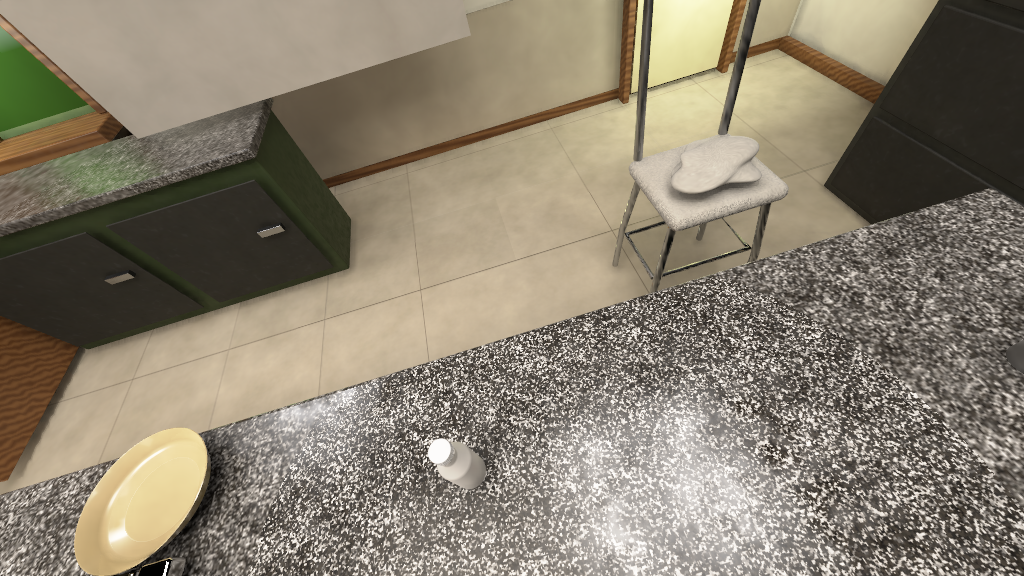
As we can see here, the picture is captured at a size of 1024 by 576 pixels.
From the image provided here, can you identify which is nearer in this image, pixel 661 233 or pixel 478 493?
pixel 478 493

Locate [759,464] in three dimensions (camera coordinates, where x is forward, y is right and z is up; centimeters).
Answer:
(63.0, 42.0, -29.9)

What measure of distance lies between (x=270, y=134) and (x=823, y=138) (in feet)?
10.718

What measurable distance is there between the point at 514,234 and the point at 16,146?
2.920 meters

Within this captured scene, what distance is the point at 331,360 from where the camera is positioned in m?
2.047

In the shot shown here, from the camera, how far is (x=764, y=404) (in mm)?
682

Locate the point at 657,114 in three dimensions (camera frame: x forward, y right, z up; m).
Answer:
(2.802, 1.097, 1.308)

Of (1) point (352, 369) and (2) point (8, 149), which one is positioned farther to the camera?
(2) point (8, 149)

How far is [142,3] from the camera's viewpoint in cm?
146.1

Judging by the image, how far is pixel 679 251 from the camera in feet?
6.725

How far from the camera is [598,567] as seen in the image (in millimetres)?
590

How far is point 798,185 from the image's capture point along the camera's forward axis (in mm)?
2167

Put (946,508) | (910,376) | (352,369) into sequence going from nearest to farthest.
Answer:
(946,508) → (910,376) → (352,369)

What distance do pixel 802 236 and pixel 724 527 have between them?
1.936 meters

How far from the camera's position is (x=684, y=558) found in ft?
1.895

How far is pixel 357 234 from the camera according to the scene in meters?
2.624

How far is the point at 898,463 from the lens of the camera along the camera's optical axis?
598 mm

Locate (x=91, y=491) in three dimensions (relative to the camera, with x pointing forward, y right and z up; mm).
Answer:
(823, -931, -450)

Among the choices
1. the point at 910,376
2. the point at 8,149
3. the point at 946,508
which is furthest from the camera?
the point at 8,149

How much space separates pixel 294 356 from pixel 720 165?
227.1cm

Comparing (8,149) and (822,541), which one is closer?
(822,541)

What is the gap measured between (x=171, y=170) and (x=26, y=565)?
154.5cm

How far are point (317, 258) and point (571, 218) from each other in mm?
1571
